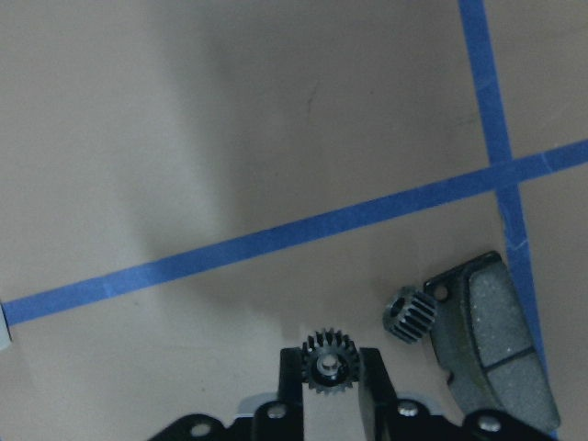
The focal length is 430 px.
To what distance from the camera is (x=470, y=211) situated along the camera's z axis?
0.590ft

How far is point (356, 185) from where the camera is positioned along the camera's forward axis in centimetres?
17.4

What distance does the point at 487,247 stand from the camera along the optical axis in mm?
183

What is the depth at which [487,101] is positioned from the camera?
172 mm

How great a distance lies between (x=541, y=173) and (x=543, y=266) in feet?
0.14

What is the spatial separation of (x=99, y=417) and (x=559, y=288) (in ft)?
0.69

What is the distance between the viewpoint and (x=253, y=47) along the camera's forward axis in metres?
0.16

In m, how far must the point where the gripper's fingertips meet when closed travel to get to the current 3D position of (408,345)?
0.05

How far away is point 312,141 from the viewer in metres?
0.17

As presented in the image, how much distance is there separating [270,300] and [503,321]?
0.323 feet

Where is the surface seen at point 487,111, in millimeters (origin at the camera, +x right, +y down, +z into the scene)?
(78, -45, 173)

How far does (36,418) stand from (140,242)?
9.1cm

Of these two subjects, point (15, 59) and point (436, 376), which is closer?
point (15, 59)

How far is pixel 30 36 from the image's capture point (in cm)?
15.5

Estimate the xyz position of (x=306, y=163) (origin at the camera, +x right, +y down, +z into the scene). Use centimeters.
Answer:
(0.4, -2.4, 17.1)

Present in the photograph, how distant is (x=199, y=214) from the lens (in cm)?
17.1

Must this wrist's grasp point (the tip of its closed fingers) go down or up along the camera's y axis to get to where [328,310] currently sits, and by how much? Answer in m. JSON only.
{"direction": "up", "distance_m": 0.019}

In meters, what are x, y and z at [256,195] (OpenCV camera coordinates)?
(-0.016, -0.011, 0.172)

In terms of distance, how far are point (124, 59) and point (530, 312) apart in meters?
0.20

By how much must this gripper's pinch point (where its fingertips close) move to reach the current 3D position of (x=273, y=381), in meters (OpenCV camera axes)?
(-0.023, 0.013, 0.027)

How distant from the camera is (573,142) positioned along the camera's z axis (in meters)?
0.18

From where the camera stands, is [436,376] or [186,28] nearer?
[186,28]

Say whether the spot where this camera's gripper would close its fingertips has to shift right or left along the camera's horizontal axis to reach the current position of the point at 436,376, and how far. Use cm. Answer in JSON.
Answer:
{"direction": "right", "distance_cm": 5.1}

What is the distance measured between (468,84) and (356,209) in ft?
0.22
